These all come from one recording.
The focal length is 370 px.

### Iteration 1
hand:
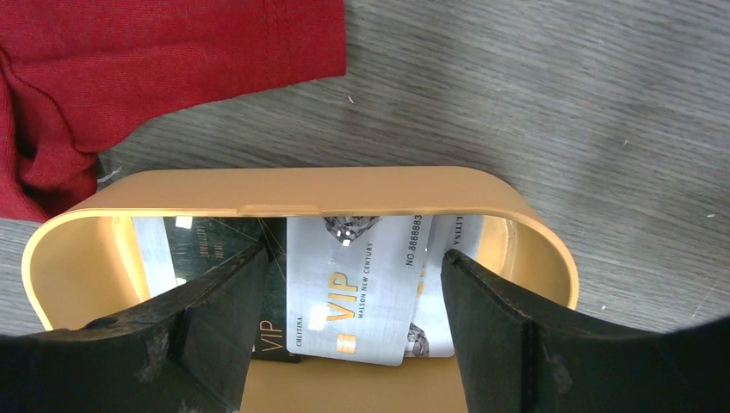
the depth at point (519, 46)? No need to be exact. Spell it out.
thirteen centimetres
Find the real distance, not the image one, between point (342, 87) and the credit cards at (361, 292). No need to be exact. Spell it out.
eight centimetres
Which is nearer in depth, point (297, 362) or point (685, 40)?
point (685, 40)
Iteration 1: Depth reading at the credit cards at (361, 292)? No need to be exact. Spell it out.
sixteen centimetres
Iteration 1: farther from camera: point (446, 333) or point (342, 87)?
point (446, 333)

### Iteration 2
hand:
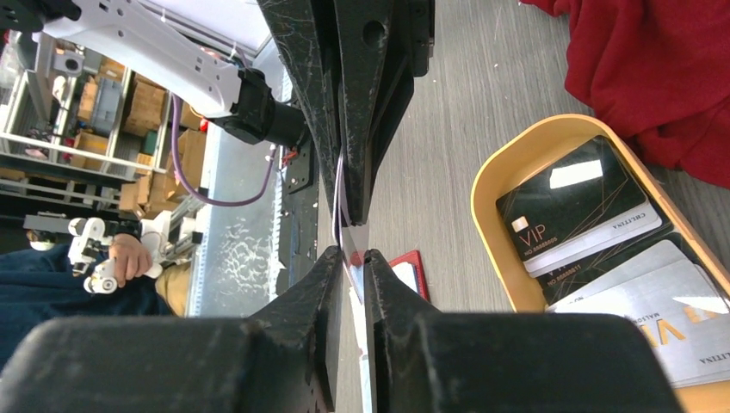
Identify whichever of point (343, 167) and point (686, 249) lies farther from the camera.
point (686, 249)
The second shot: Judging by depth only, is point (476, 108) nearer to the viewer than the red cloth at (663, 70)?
nope

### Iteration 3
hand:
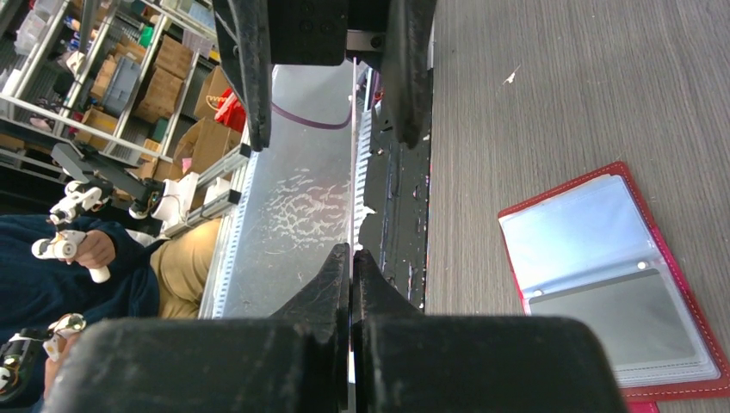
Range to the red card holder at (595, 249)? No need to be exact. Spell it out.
twenty-six centimetres
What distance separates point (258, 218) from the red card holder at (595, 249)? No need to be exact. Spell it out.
fifty-seven centimetres
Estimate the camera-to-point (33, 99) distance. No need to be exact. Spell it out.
three hundred centimetres
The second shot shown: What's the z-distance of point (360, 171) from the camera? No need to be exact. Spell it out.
fifteen centimetres

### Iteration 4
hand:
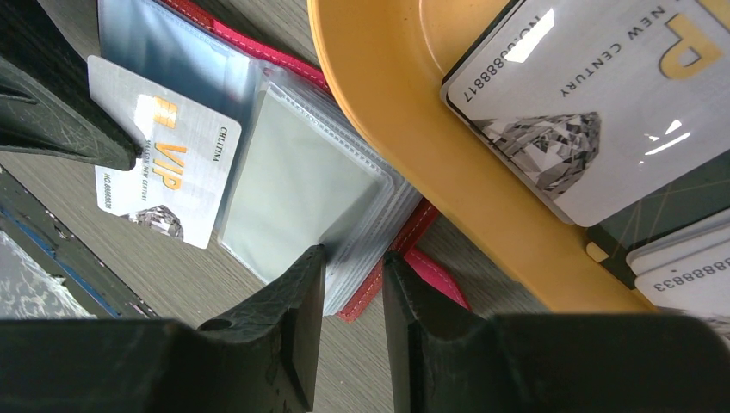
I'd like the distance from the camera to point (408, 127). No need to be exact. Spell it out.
nine centimetres

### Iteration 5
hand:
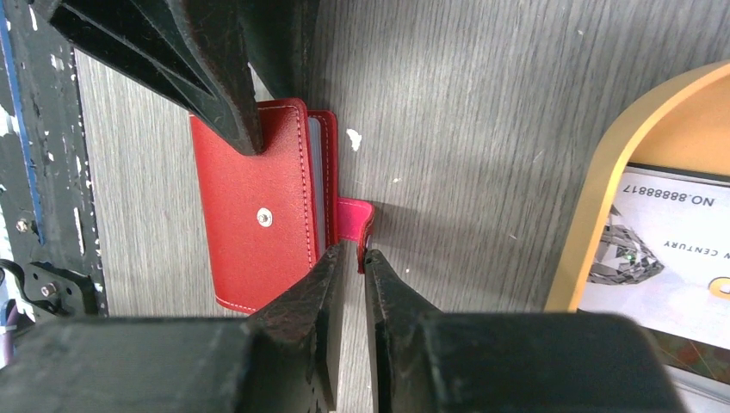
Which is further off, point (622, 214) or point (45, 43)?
point (45, 43)
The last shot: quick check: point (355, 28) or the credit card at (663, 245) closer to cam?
the credit card at (663, 245)
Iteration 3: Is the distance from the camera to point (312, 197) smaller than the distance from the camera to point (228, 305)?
yep
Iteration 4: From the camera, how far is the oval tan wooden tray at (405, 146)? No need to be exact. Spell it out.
nine centimetres
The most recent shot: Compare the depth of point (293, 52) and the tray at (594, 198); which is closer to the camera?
the tray at (594, 198)
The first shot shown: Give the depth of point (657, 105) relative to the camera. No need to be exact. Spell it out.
thirteen centimetres
